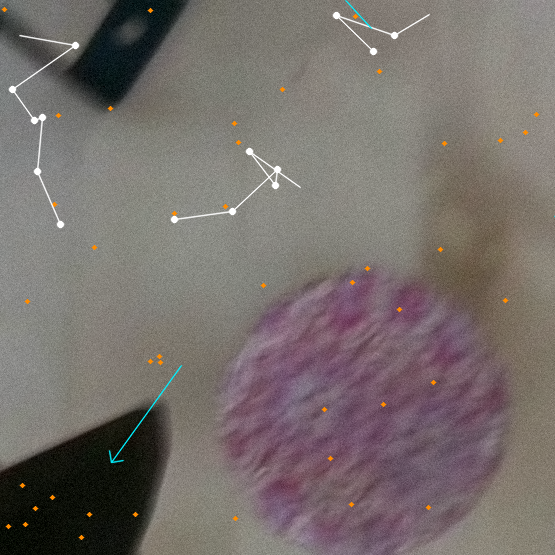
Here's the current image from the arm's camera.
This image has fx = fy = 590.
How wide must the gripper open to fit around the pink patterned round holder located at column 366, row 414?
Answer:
60 millimetres
